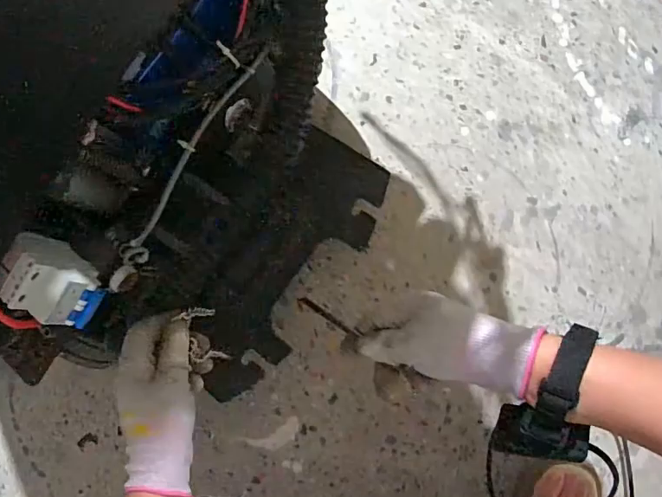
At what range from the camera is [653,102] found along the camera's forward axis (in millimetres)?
546

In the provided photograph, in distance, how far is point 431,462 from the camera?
1.771ft

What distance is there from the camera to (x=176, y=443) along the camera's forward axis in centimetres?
35.1

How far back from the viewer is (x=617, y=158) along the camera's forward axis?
1.795 feet

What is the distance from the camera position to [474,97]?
1.849 ft

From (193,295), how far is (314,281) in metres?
0.161

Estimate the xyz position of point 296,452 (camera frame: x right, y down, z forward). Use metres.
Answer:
(-0.031, 0.223, 0.556)

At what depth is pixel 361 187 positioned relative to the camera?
47.0 cm

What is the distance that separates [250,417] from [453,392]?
22.0 centimetres

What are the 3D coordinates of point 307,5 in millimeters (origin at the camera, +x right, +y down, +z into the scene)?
(-13, -184, 377)

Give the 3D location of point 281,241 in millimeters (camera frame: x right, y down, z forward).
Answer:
(-42, -6, 461)

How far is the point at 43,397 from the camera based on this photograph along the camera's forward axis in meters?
0.591

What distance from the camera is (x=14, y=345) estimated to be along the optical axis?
385mm

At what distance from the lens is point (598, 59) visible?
556 millimetres
